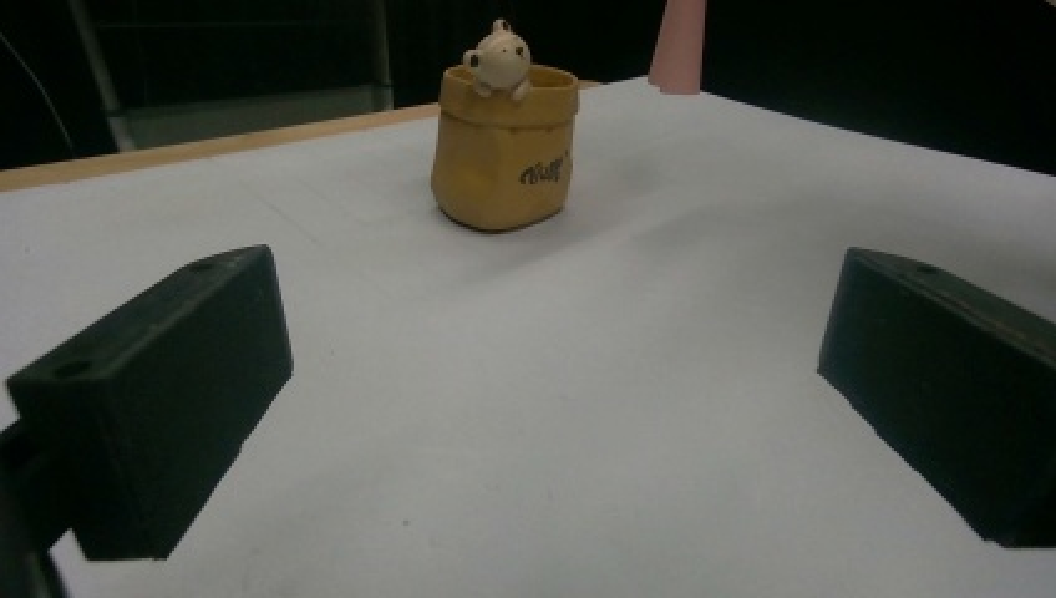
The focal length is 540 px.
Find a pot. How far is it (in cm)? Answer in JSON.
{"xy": [504, 148], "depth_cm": 28.5}
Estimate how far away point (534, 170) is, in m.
0.298
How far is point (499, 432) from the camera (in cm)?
18.8
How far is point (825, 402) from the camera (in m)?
0.212
